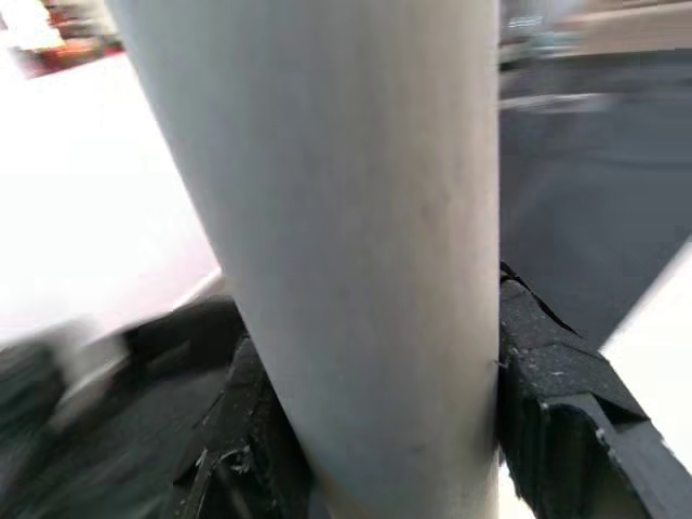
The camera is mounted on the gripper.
Query: am i right that the surface at 399,136 is further from camera than the surface at 287,422
Result: No.
Query: Distance of the leg near 335,215 from the lens? In cm, please. Tell me briefly.
Result: Looking through the camera, the leg near 335,215 is about 4.9 centimeters away.
Query: Camera distance of the surface at 393,414? In cm, please. Tell me briefly.
Result: From where the picture was taken, the surface at 393,414 is about 5.7 centimeters away.
Query: Guess how far the surface at 333,477 is from the lens. In cm, please. Tell me briefly.
Result: The estimated depth of the surface at 333,477 from the camera is 6.8 centimeters.
